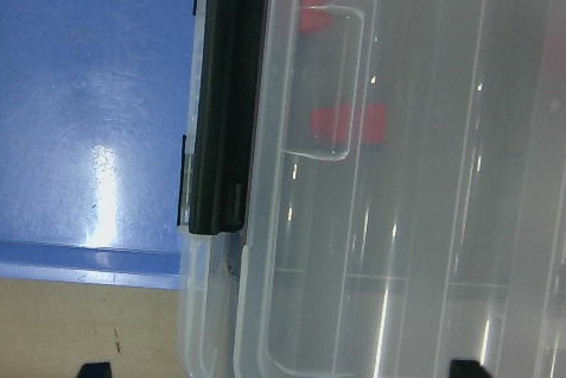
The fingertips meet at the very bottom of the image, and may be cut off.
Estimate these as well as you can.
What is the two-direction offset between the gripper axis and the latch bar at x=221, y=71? The move is 24 millimetres to the left and 95 millimetres up.
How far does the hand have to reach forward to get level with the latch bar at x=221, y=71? The latch bar at x=221, y=71: 151 millimetres.
